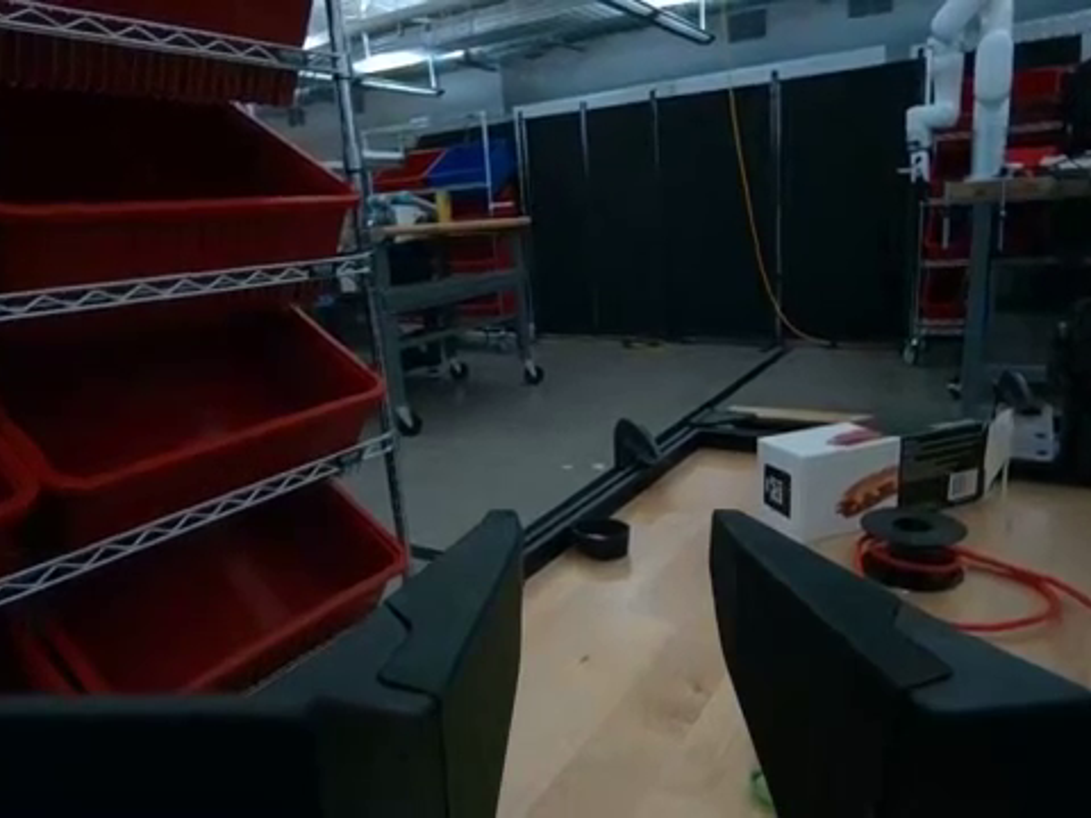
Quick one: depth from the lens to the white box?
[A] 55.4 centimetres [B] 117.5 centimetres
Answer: A
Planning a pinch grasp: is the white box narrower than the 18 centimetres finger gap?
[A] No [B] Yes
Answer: B
